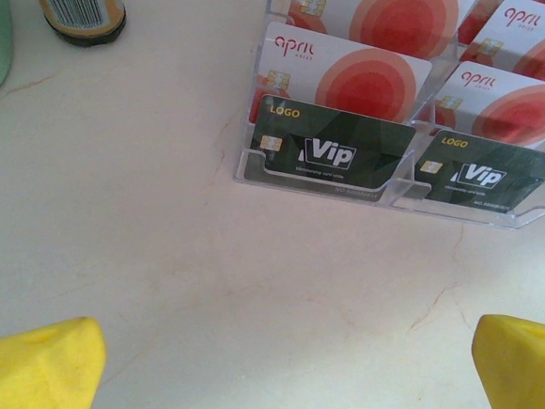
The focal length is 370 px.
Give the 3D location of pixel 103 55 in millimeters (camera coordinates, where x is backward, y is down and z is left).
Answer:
(-225, -91, 103)

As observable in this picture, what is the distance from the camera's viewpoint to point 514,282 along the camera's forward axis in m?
0.236

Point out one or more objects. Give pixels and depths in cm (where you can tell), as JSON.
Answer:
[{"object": "clear tiered rack", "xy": [394, 194]}, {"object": "small brown bottle", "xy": [75, 5], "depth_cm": 19.2}]

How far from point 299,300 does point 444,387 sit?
97 mm

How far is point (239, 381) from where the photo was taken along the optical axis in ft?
0.612

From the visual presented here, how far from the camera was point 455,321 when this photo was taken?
220mm

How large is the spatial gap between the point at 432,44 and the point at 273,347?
178 mm

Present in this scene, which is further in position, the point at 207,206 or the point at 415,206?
the point at 415,206

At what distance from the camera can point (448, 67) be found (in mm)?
186

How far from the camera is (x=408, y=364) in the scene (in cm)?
20.6

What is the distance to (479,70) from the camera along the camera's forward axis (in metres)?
0.183

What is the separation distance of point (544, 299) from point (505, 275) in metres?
0.031

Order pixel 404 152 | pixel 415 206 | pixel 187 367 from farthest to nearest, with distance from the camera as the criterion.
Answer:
pixel 415 206, pixel 404 152, pixel 187 367

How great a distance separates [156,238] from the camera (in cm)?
19.9

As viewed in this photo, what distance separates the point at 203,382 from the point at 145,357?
0.031 m

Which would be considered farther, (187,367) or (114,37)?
(114,37)

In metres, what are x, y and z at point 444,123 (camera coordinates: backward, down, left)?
(-0.216, -0.048, -0.103)

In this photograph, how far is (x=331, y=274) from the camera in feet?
0.698
